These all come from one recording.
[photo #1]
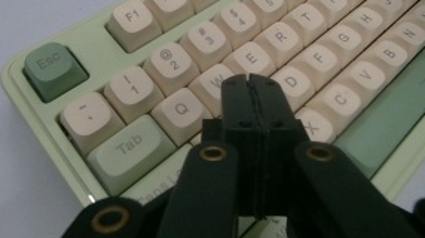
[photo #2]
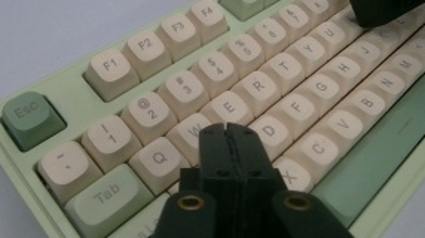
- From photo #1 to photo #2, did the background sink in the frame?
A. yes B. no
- A
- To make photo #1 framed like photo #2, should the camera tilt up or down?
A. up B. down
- A
